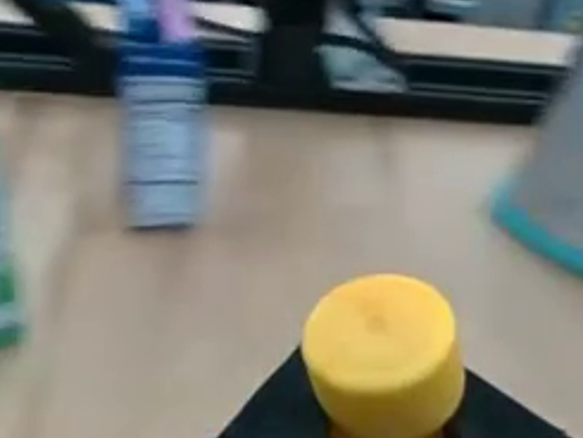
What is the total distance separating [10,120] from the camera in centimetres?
53.2

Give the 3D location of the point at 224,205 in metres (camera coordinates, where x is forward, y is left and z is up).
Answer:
(0.483, 0.042, 0.008)

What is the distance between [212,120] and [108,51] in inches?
3.53

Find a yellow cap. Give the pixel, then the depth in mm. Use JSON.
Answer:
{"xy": [377, 374], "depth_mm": 78}

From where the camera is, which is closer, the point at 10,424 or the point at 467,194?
the point at 10,424

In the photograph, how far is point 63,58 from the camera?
56.8 centimetres

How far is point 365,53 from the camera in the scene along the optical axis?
0.602 metres

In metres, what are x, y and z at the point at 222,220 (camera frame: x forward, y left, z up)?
(0.471, 0.042, -0.001)

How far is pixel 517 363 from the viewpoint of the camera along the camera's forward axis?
0.403 meters

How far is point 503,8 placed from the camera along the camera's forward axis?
9.010 feet

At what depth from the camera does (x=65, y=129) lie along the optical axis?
53.2cm

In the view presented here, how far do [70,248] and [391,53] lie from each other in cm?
30.1

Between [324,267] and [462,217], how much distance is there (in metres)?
0.111

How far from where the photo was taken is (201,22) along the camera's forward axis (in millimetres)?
675

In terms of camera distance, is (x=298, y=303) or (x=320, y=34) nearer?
(x=298, y=303)

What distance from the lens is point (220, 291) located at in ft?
1.382

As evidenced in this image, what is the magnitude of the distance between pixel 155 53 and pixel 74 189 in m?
0.130

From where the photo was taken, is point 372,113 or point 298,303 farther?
point 372,113
